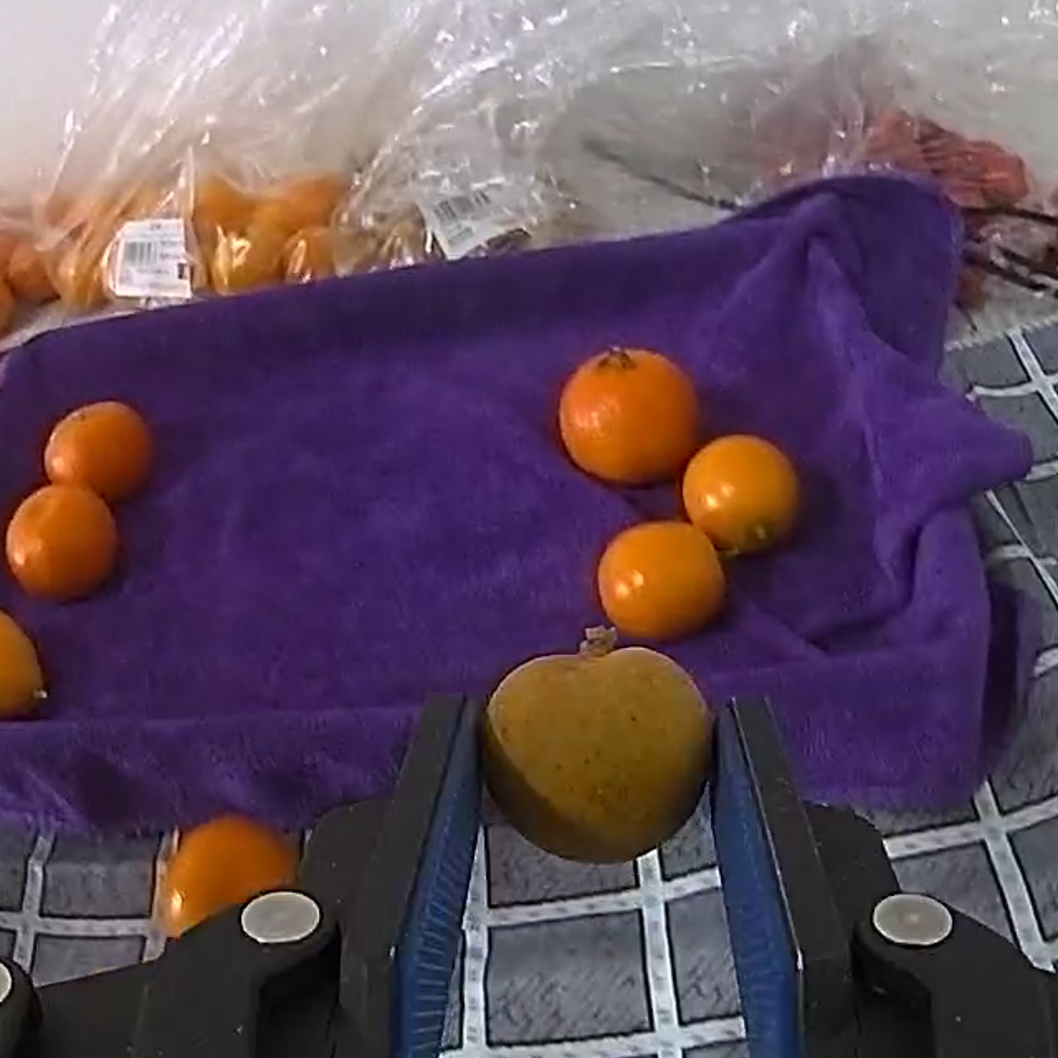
<question>If I tell someone to run a cable straight from the camera to one object, which needs less cable, the yellow-green fruit at (x=599, y=741) or the orange at (x=627, y=405)?</question>
<answer>the yellow-green fruit</answer>
<question>A rope from the camera is just long enough to reach the orange at (x=627, y=405). Would it reach the yellow-green fruit at (x=599, y=741) too?</question>
<answer>yes</answer>
